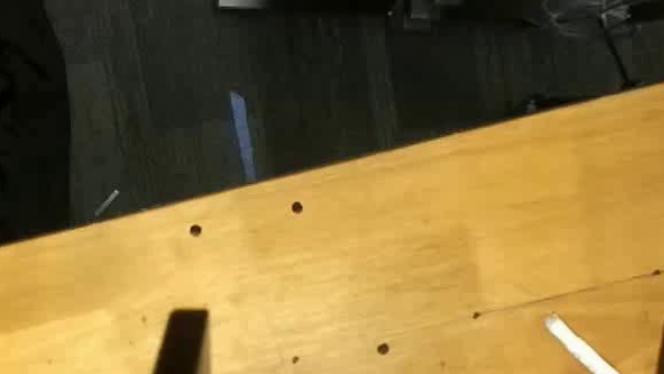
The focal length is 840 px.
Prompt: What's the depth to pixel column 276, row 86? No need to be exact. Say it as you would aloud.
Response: One hundred fifty-seven centimetres.

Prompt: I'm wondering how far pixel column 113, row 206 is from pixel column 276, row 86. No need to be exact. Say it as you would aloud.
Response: Thirty-nine centimetres.

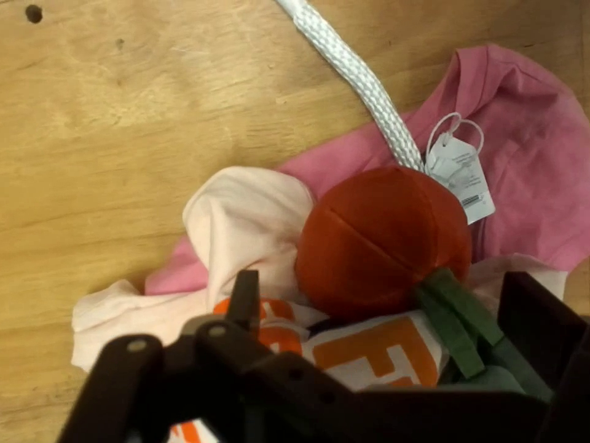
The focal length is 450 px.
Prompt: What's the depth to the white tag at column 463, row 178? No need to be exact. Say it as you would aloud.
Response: Twenty-four centimetres.

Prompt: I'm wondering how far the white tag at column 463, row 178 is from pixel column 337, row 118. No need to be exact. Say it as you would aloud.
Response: Eight centimetres.

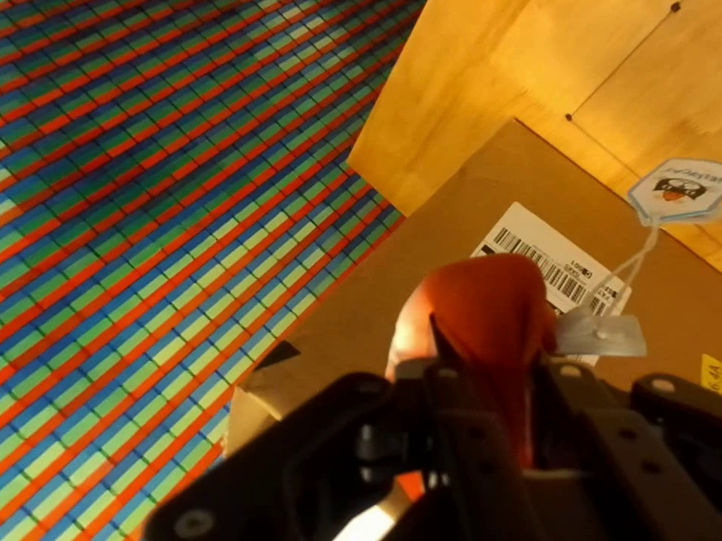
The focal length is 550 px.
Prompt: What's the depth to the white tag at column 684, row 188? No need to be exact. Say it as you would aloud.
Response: Thirty-eight centimetres.

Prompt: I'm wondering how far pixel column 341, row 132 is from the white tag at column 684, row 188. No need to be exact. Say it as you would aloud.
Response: Seventy-one centimetres.

